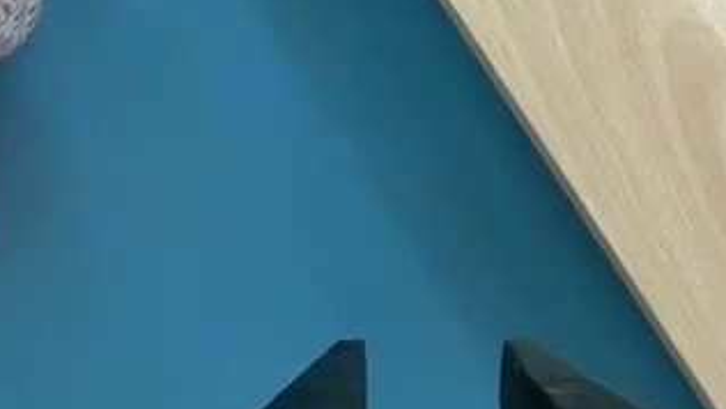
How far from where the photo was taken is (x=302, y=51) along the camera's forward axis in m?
0.306

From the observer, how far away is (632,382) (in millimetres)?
298

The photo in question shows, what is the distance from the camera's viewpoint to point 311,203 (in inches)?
11.94

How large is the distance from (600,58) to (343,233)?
117 mm

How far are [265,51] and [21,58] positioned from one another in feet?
0.322

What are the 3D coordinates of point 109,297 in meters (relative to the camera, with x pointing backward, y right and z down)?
(-0.302, -0.103, 0.038)

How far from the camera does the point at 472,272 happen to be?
301mm

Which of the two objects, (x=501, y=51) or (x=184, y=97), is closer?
(x=501, y=51)

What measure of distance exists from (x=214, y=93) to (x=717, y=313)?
20.7cm

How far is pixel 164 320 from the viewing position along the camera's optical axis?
0.302m

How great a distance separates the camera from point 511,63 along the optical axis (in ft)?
0.848

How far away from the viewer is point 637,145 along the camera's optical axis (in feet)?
0.842

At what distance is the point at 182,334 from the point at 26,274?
68 mm

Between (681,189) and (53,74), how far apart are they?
24.4 cm

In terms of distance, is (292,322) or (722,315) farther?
(292,322)

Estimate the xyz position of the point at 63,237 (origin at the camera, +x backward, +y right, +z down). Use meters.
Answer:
(-0.304, -0.121, 0.014)

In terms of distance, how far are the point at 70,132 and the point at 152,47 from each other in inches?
1.88

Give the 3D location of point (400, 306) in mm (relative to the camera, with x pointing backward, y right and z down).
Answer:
(-301, 15, 42)

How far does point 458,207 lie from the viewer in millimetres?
302

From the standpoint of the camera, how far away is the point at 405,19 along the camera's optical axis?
30.6 centimetres

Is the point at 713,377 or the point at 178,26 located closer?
the point at 713,377
